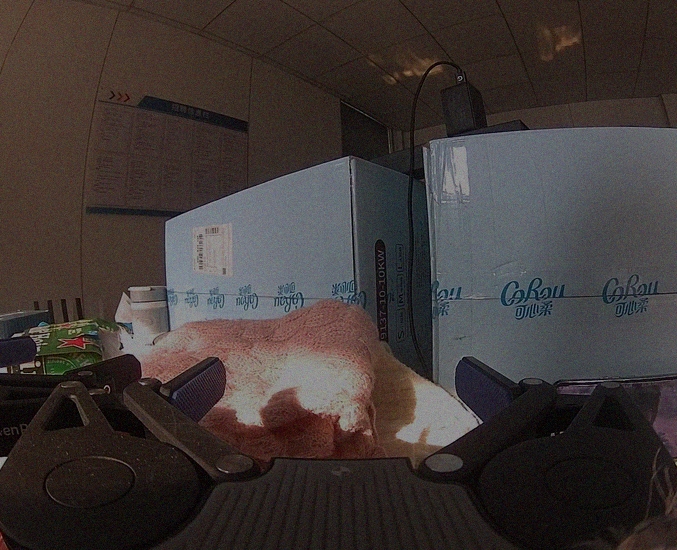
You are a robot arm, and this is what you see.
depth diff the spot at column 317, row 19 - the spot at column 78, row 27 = 0.75 m.
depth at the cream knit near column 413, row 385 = 0.27 m.
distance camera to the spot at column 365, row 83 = 3.16 m.
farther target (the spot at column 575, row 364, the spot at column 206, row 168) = The spot at column 206, row 168.
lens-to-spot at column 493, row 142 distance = 0.27 m.
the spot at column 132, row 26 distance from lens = 1.70 m.
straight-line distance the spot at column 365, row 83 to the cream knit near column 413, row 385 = 3.50 m.
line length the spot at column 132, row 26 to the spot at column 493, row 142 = 2.64 m.
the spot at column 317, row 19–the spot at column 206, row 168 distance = 1.38 m.
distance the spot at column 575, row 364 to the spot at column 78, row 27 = 2.74 m.
